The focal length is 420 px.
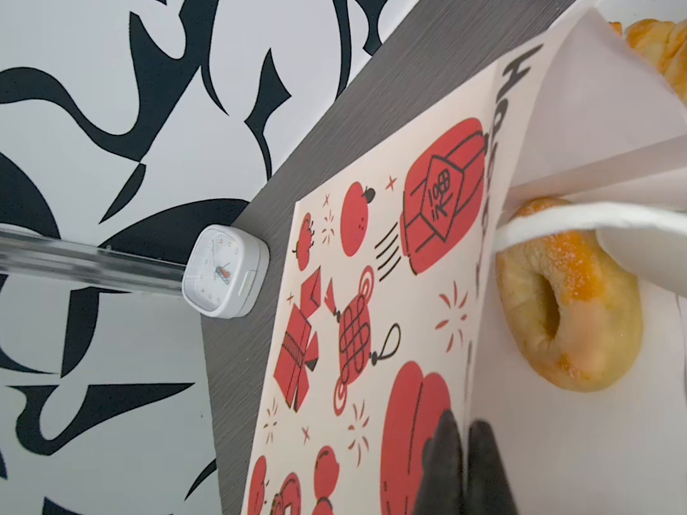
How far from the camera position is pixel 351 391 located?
5.95 inches

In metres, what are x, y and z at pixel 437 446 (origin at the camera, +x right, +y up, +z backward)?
(0.019, -0.034, -0.085)

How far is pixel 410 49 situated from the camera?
17.17 inches

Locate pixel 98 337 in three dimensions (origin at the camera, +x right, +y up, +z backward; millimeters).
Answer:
(-279, -84, -623)

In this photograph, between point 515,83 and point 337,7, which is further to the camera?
point 337,7

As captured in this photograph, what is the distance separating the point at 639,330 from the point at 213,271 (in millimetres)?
465

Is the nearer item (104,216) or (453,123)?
(453,123)

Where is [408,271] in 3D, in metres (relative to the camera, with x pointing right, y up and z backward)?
(0.021, -0.004, -0.130)

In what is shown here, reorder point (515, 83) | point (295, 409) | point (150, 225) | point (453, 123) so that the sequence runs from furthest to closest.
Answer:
1. point (150, 225)
2. point (295, 409)
3. point (453, 123)
4. point (515, 83)

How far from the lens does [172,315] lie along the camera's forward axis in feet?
2.281

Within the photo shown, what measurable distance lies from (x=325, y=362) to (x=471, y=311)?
98mm

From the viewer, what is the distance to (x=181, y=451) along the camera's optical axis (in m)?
0.597

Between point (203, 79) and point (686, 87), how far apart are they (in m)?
0.480

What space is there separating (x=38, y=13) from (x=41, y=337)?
32.3 cm

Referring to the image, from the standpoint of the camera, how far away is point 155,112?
533 mm

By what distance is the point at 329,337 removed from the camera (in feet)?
0.600

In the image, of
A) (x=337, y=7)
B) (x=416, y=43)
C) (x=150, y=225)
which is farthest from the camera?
(x=150, y=225)

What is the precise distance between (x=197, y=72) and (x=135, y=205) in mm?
194

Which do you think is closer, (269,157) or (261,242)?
(261,242)

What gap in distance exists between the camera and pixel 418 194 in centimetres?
13.5

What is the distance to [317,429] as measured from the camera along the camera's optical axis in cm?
17.3

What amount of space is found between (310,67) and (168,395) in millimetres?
421

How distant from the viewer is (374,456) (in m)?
0.125
